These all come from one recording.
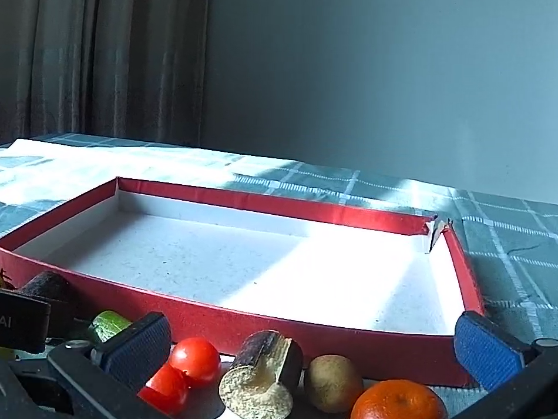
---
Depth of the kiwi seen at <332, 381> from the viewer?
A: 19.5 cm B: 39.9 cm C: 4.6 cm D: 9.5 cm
A: 19.5 cm
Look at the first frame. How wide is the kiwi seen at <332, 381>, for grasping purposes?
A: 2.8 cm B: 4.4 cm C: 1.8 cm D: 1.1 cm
A: 2.8 cm
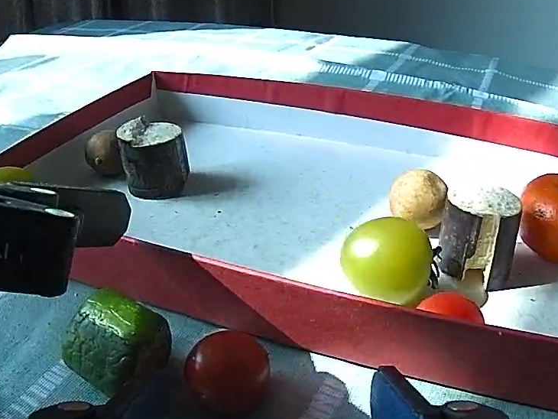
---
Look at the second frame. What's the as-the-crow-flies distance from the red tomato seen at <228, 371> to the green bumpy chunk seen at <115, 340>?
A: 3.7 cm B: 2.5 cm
A: 3.7 cm
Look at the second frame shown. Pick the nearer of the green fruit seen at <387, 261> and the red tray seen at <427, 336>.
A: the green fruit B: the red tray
B: the red tray
